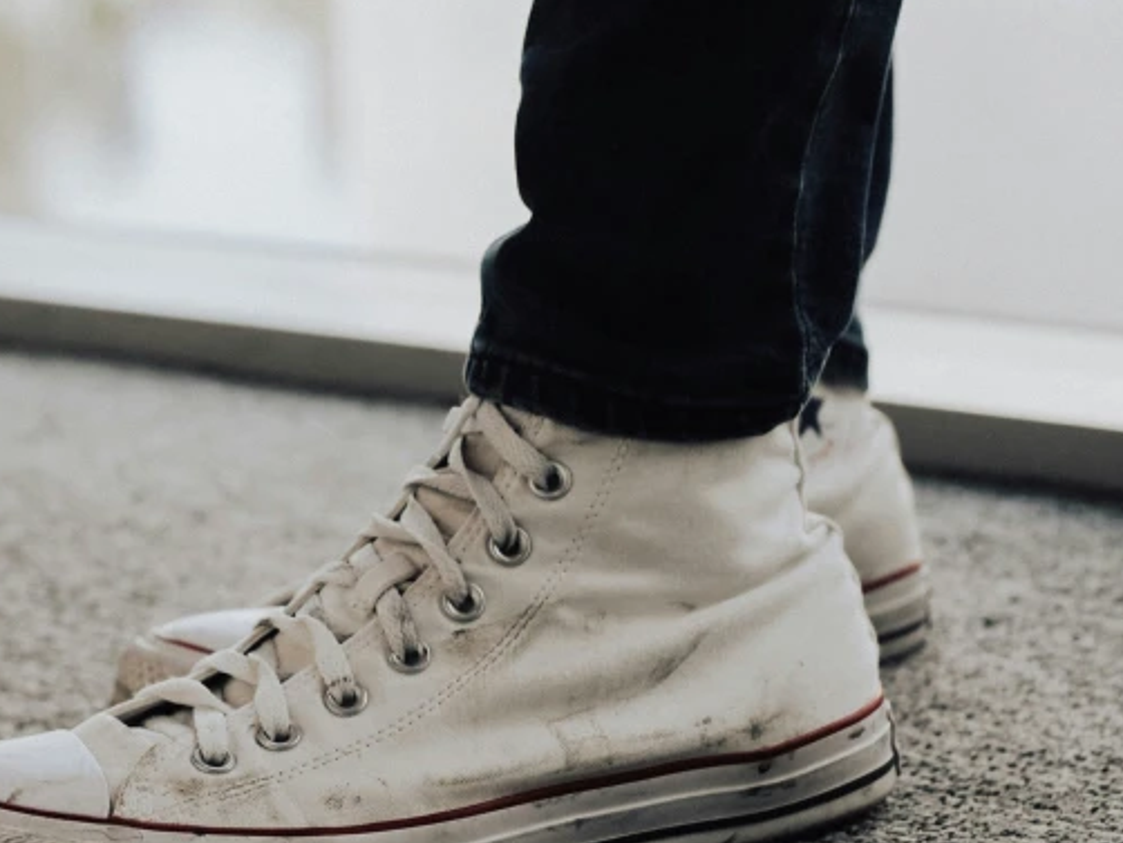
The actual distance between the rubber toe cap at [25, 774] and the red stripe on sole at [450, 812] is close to 5 inches.
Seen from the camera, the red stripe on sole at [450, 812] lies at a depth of 28 inches.
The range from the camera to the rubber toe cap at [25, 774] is 28 inches.
